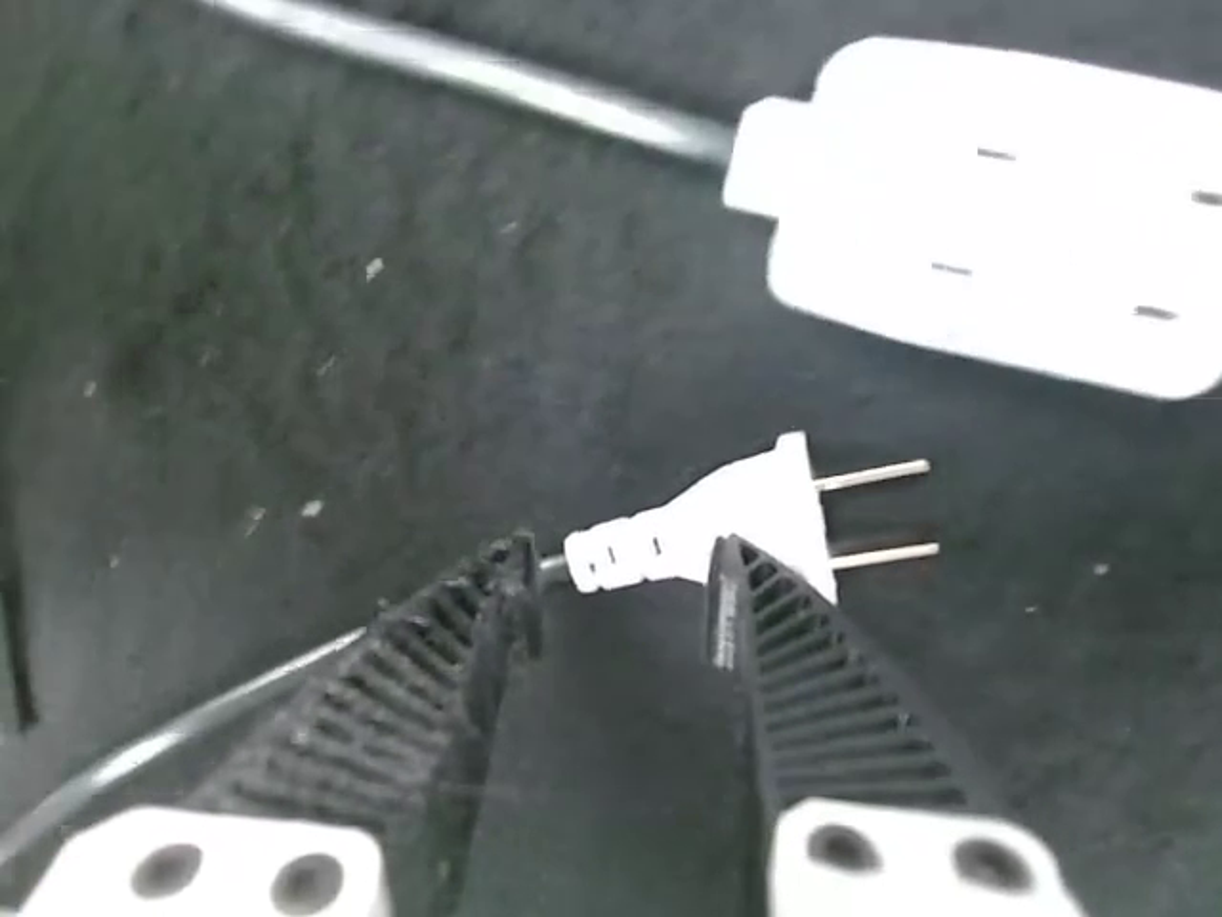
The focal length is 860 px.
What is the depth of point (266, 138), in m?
0.111
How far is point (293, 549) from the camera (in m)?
0.135
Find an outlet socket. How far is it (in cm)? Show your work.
Pixel: (991, 209)
Opposite edges: (958, 354), (1019, 53)
Apparent span = sqrt((1019 - 958)**2 + (354 - 53)**2) = 307 px
Physical span ~ 3.5 cm
Depth = focal length * physical span / apparent span = 860 * 3.5 / 307 = 9.8 cm
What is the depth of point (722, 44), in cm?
9.9
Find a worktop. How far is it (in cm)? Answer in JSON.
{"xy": [287, 287], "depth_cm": 11.8}
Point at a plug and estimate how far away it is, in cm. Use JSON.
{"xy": [718, 528], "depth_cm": 12.5}
